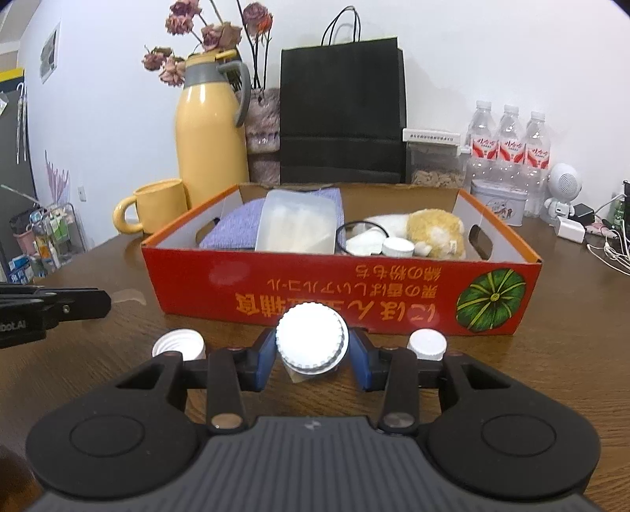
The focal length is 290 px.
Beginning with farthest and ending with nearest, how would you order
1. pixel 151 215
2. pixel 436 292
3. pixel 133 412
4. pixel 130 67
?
pixel 130 67 → pixel 151 215 → pixel 436 292 → pixel 133 412

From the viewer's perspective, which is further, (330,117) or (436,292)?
(330,117)

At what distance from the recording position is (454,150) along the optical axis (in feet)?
1.418

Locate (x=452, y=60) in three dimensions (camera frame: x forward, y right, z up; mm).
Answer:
(453, 288, 424)

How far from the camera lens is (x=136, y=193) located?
0.442m

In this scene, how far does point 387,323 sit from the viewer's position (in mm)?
215

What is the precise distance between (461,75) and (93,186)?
1.573 m

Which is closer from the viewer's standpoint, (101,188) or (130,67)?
(130,67)

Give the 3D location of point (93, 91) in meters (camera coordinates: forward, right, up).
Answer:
(0.876, -1.010, 0.787)

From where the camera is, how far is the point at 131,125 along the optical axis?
0.872 meters

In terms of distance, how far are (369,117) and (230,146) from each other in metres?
0.258

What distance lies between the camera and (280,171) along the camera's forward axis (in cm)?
60.7

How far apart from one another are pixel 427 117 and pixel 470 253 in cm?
38.4

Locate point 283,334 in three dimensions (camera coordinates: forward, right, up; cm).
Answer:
(14.1, -1.5, -3.5)

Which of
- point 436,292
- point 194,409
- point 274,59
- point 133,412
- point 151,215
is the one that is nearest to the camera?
point 133,412

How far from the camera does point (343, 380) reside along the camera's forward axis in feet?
0.605

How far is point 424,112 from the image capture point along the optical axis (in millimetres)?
535

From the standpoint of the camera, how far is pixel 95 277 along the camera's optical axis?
0.325m

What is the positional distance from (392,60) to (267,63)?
1.135 ft

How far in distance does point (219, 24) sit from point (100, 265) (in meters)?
0.694

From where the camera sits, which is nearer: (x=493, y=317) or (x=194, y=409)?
(x=194, y=409)

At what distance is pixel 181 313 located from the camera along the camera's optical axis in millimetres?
248

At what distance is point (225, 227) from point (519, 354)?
0.957 ft
